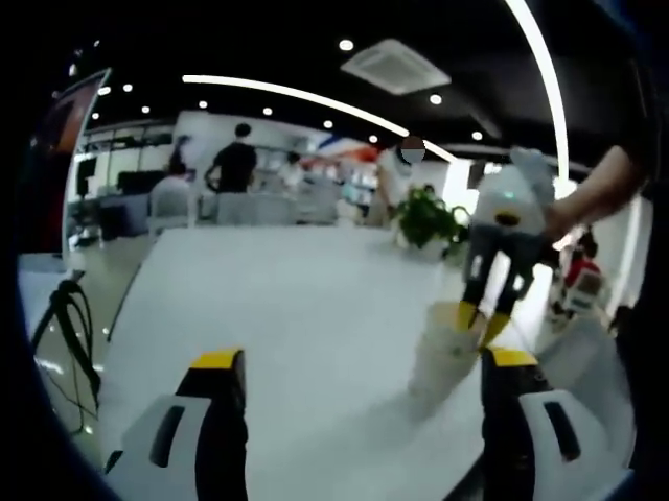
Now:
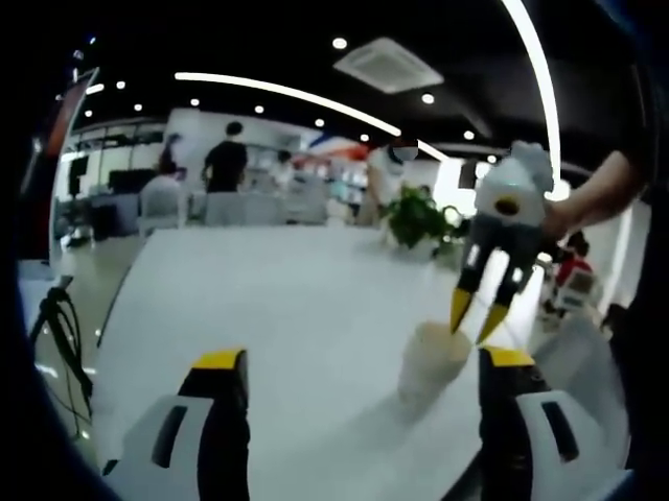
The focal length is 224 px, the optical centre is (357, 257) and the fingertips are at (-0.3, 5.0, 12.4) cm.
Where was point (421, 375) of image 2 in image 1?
[434, 369]
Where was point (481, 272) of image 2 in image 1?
[484, 281]
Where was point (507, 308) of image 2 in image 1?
[508, 315]
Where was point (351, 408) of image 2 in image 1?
[361, 404]
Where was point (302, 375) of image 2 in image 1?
[310, 371]
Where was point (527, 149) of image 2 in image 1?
[526, 156]
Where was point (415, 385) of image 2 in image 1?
[427, 380]
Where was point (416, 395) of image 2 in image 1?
[427, 390]
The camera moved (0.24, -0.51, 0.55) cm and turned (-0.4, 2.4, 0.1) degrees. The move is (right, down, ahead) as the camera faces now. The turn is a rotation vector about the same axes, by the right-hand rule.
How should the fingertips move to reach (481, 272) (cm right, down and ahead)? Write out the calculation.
Match in image 1: (484, 281)
Lens distortion: too large to triangulate
Depth ≈ 22.5 cm
Right of the camera ≈ 14.0 cm
Down from the camera ≈ 1.8 cm
From the fingertips = (right, down, depth) − fingertips = (14.0, 1.8, 22.5) − (-0.3, 5.0, 12.4) = (14.3, -3.2, 10.1) cm
Is that point where the fingertips would close? no
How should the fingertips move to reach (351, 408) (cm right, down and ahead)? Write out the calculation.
Match in image 1: (361, 404)
Lens distortion: too large to triangulate
Depth ≈ 23.1 cm
Right of the camera ≈ -0.7 cm
Down from the camera ≈ 18.8 cm
From the fingertips = (right, down, depth) − fingertips = (-0.7, 18.8, 23.1) − (-0.3, 5.0, 12.4) = (-0.4, 13.8, 10.7) cm
Is that point where the fingertips would close? no
